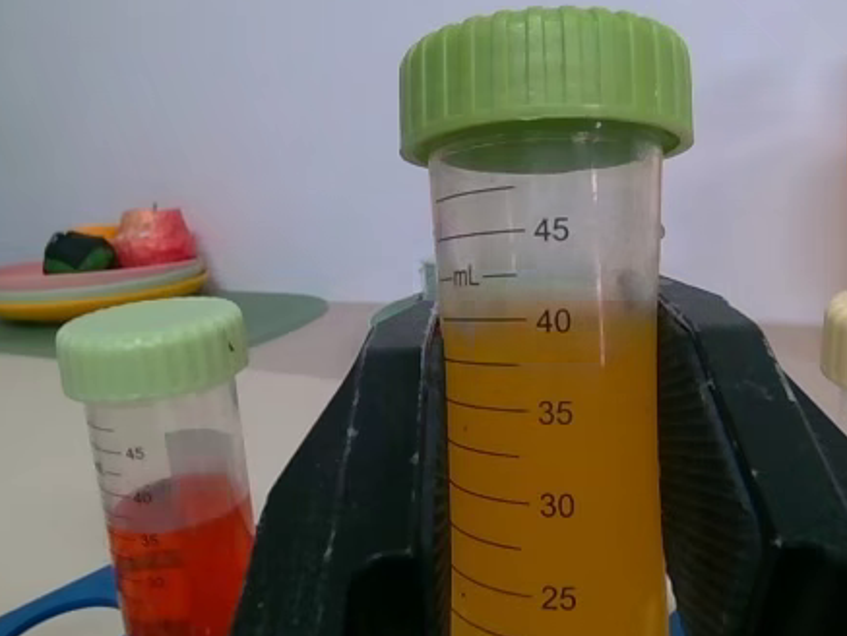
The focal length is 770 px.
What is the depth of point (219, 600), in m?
0.155
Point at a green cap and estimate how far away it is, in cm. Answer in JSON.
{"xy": [537, 64], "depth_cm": 7.5}
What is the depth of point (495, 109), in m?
0.075
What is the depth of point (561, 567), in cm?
8.2
